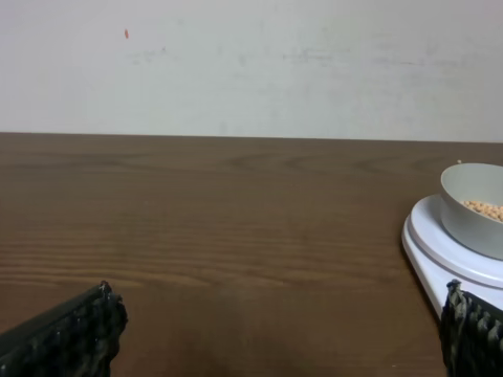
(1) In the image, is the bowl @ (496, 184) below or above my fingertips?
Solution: In the image, the bowl @ (496, 184) is above the fingertips.
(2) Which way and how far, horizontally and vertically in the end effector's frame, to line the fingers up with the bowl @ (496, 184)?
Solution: The in-plane displacement from the gripper axis to the bowl @ (496, 184) amounts to 22.7 centimetres to the right and 8.4 centimetres down.
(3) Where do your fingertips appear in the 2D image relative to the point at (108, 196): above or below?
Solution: In the 2D image, the fingertips are below the point at (108, 196).
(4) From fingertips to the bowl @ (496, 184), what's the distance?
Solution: The bowl @ (496, 184) lies roughly 35.4 centimetres from the fingertips.
